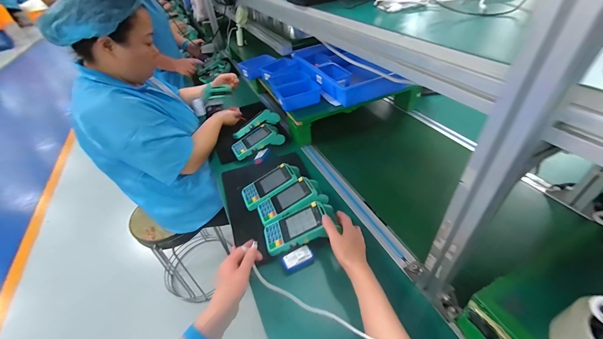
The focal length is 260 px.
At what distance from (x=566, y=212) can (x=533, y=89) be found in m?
0.609

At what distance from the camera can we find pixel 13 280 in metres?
1.228

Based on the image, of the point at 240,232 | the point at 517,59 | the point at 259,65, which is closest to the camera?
the point at 517,59

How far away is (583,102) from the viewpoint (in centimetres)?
23.1

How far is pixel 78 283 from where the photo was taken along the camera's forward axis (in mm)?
1387

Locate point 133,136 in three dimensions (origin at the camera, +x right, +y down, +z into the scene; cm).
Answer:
(-42.4, -8.3, 65.5)

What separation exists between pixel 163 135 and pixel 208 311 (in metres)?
0.486

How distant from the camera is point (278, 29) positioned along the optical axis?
1758mm

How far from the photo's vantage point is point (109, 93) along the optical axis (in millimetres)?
657

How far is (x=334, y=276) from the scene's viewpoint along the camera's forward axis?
0.545 metres

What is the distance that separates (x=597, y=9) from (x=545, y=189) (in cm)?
66.1

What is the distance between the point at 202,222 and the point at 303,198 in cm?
48.8

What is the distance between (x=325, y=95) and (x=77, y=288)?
1633mm

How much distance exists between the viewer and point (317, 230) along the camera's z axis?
561 millimetres

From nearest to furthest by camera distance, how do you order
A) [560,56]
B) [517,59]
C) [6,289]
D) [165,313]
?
[560,56]
[517,59]
[6,289]
[165,313]

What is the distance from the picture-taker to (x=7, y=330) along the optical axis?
4.009 feet

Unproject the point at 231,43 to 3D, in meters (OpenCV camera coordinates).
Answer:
(-0.410, -0.737, 1.509)

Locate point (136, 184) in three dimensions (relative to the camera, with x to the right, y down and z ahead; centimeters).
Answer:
(-50.5, 4.5, 79.2)

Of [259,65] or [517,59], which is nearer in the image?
[517,59]

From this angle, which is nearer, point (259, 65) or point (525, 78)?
point (525, 78)

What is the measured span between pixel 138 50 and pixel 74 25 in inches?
5.56

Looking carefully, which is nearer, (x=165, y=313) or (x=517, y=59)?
(x=517, y=59)

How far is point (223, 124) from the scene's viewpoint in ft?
2.984
